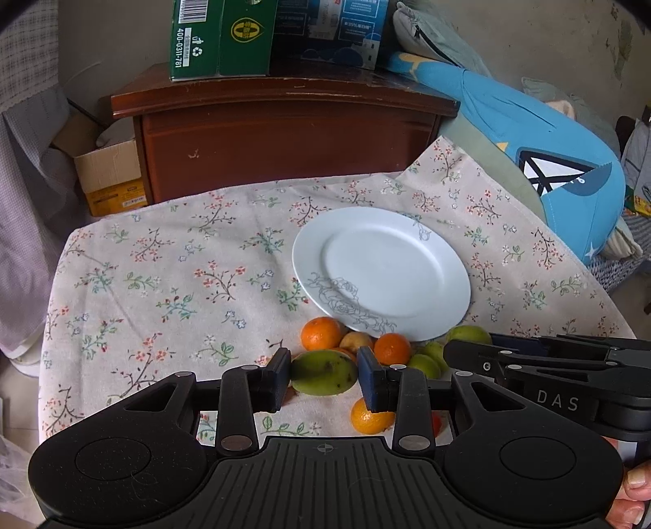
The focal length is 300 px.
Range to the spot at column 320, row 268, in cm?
The spot at column 320, row 268 sits about 31.9 centimeters away.
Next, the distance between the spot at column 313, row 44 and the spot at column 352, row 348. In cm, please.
56.8 centimeters or so.
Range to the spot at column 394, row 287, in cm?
I'd say 32.4 centimeters.
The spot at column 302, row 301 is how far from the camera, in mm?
The camera is 299 millimeters from the spot at column 302, row 301.
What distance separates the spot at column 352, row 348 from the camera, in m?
Close to 0.245 meters.
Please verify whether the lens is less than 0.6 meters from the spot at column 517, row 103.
yes
